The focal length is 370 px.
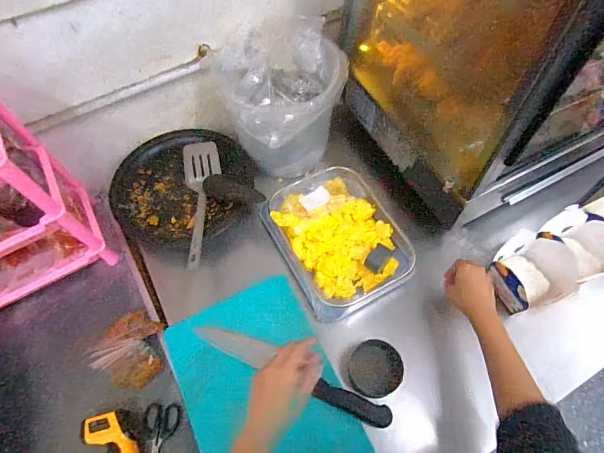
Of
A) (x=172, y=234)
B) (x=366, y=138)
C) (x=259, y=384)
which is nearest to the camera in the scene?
(x=259, y=384)

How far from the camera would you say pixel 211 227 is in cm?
75.9

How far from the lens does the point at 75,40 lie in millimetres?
610

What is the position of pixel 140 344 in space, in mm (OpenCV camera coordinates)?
(-275, 202, 642)

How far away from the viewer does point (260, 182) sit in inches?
31.84

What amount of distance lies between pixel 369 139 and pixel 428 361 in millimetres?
477

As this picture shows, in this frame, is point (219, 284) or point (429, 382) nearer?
point (429, 382)

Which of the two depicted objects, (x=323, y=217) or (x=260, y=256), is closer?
(x=323, y=217)

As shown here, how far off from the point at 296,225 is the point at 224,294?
205 mm

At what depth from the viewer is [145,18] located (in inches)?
25.25

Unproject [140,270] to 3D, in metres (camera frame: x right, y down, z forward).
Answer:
(-0.317, 0.087, 0.741)

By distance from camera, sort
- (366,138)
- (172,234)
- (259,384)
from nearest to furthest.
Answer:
(259,384) < (172,234) < (366,138)

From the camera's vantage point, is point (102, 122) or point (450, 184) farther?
point (102, 122)

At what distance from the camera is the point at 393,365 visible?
2.022 ft

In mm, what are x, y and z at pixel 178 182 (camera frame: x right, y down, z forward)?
(-261, -94, 794)

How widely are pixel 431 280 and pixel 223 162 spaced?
48.6 cm

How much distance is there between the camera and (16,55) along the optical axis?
0.581 m

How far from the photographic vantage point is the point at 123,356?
64.5cm

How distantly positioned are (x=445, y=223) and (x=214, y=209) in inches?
17.89

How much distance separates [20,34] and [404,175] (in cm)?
68.3

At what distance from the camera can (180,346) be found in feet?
2.128

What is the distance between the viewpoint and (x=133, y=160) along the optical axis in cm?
80.4

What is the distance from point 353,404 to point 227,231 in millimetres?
406
